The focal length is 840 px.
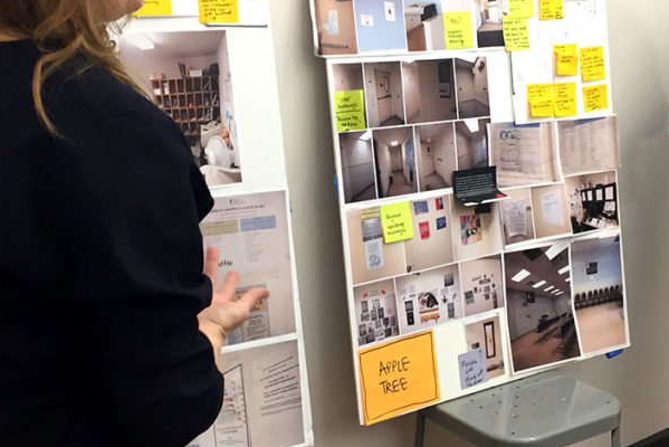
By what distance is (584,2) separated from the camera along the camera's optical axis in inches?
80.2

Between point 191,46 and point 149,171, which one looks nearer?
point 149,171

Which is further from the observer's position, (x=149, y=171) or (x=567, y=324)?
(x=567, y=324)

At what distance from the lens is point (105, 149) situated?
74 centimetres

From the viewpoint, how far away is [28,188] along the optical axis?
73 cm

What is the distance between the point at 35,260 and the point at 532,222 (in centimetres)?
142

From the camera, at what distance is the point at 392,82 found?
5.66 ft

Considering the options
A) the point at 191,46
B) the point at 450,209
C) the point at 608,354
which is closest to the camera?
the point at 191,46

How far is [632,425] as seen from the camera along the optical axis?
252cm

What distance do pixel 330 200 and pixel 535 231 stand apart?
1.67 feet

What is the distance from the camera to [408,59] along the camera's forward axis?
1.74 meters

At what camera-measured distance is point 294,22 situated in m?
1.70

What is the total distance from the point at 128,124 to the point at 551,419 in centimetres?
132

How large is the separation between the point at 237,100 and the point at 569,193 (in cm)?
90

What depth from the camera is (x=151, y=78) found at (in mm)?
1489

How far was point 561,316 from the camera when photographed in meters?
2.01

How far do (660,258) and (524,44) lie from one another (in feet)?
3.05

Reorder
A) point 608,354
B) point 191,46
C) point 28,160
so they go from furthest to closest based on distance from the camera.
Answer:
point 608,354 → point 191,46 → point 28,160

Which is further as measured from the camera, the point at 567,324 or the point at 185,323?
the point at 567,324

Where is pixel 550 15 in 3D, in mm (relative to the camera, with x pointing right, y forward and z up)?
(506, 1972, 488)

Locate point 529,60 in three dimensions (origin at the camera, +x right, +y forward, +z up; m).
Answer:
(0.45, 1.94, 0.37)

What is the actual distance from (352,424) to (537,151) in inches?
30.1

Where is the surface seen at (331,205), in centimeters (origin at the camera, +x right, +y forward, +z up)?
(-1, 182, 4)
